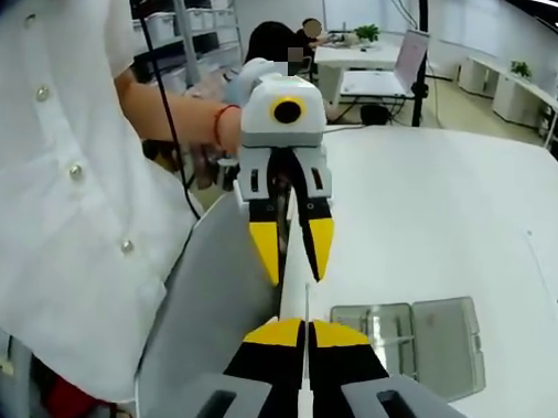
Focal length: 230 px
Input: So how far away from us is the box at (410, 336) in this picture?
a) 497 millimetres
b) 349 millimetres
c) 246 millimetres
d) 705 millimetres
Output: c
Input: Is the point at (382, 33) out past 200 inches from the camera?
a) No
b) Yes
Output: a
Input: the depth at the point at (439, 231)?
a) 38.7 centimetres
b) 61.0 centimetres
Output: a
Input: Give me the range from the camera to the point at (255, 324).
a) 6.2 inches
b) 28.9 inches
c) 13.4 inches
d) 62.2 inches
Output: c
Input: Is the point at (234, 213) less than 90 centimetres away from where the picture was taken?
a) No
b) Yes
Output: b
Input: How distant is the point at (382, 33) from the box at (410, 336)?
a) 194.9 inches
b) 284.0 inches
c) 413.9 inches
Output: a
